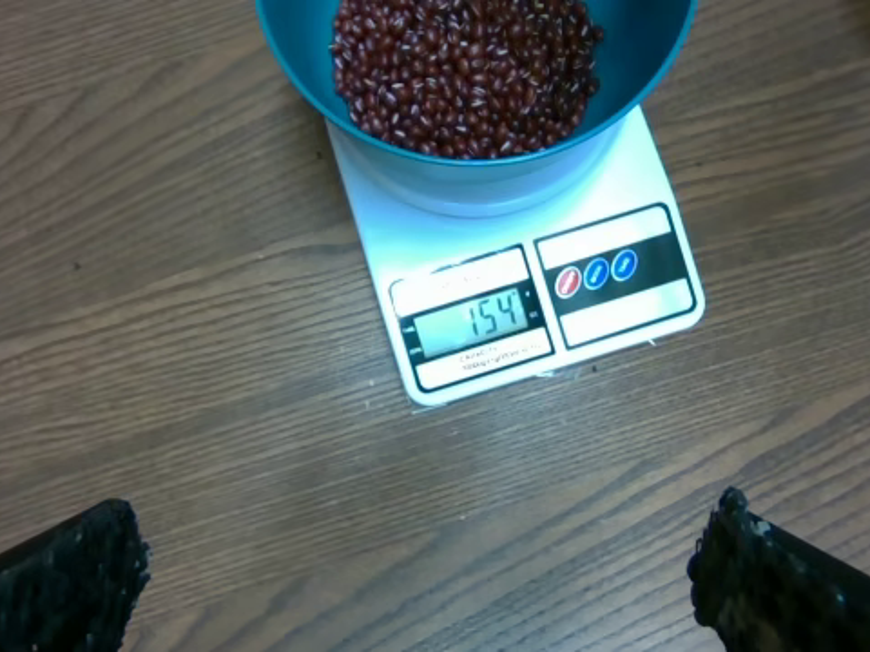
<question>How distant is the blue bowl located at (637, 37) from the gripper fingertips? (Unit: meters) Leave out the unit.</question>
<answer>0.237</answer>
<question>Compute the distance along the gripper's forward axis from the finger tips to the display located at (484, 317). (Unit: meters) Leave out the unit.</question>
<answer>0.186</answer>
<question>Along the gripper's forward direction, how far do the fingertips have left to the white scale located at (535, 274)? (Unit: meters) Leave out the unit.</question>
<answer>0.196</answer>
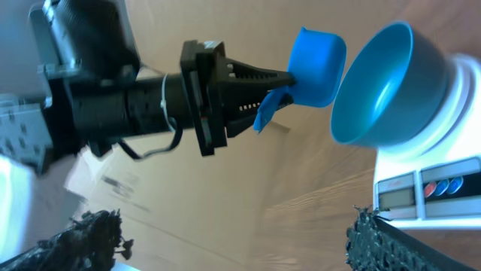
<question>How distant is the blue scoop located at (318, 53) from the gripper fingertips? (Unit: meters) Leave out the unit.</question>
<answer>0.209</answer>
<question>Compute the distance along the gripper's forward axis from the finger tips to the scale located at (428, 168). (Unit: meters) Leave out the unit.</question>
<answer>0.157</answer>
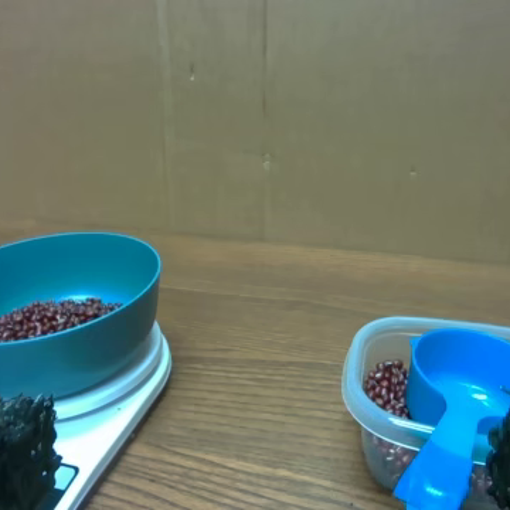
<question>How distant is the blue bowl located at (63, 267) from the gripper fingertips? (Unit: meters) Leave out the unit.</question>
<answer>0.379</answer>
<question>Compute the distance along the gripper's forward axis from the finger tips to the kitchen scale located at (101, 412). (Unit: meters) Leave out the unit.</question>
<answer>0.171</answer>
